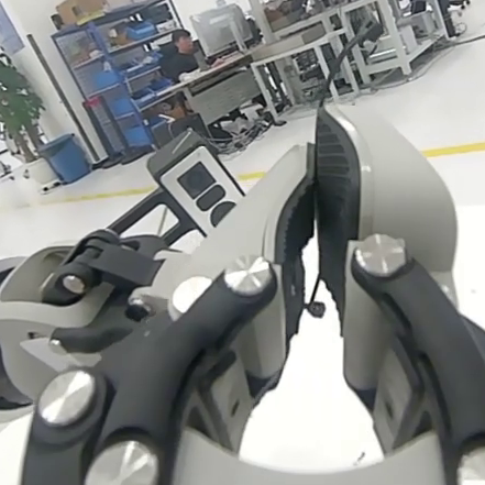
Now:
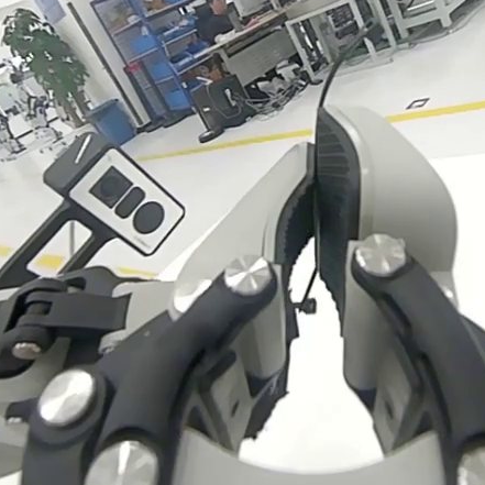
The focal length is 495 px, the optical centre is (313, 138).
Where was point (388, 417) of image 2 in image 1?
on the gripper
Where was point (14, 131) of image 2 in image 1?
out of view
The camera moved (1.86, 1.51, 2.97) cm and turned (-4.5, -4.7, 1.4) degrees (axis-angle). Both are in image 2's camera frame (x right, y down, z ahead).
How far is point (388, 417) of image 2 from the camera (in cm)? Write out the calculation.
In image 1: it moves with the camera, so can't triangulate
Depth by eye ~ 8.5 cm
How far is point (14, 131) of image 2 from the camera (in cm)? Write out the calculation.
In image 1: out of view, so can't triangulate
Depth by eye ~ 592.5 cm
